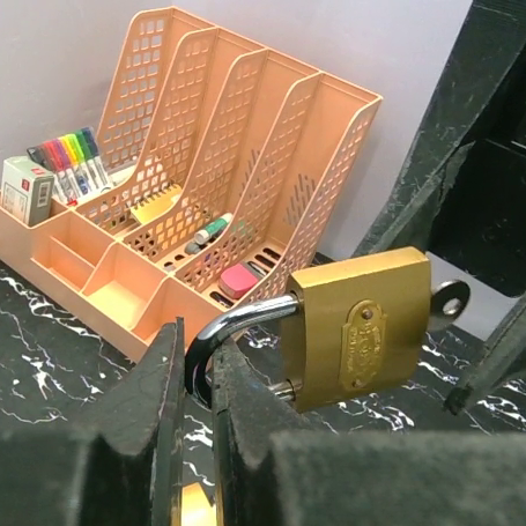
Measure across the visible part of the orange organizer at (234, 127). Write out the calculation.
True size ≈ 41.8 cm
Opposite edges: (78, 315), (289, 58)
Size in pixels = √((289 - 78)² + (315 - 58)²) = 333 px
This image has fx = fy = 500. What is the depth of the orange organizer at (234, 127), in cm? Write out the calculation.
Depth = focal length × true size / size in pixels = 500 × 41.8 / 333 = 62.8 cm
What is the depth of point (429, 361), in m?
0.673
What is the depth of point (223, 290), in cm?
68.1
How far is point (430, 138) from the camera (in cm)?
16.0
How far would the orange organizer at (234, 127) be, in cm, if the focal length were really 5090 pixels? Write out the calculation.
Depth = focal length × true size / size in pixels = 5090 × 41.8 / 333 = 638.9 cm
